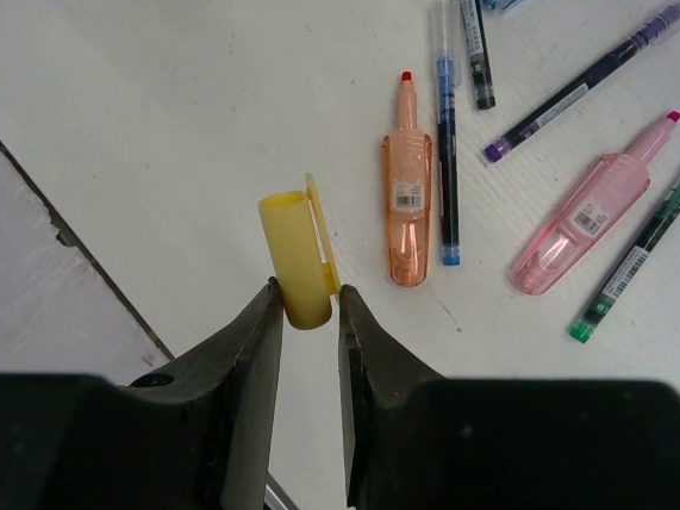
open gripper how much for the orange marker seen at [406, 148]?
24 millimeters
Between the yellow clip cap seen at [309, 280] and the blue pen seen at [445, 11], what's the distance?
Somewhere around 186 millimeters.
How long is the orange marker seen at [406, 148], as best you can tell?
It's 117 millimeters long.
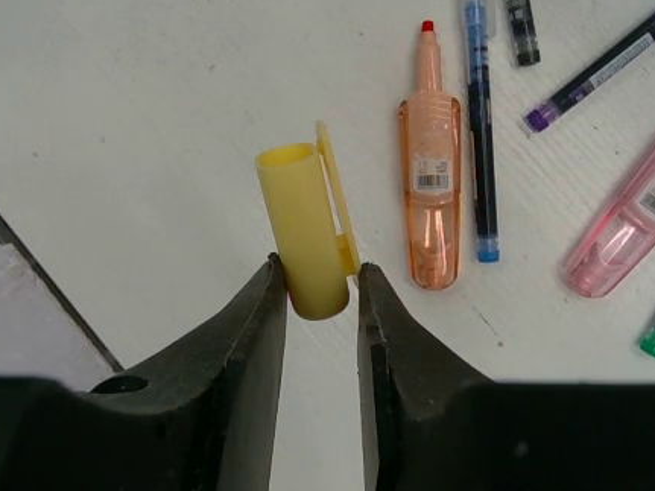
Between the orange marker seen at [430, 120] and the yellow clip cap seen at [319, 257], what's the distance?
Somewhere around 136 millimeters.
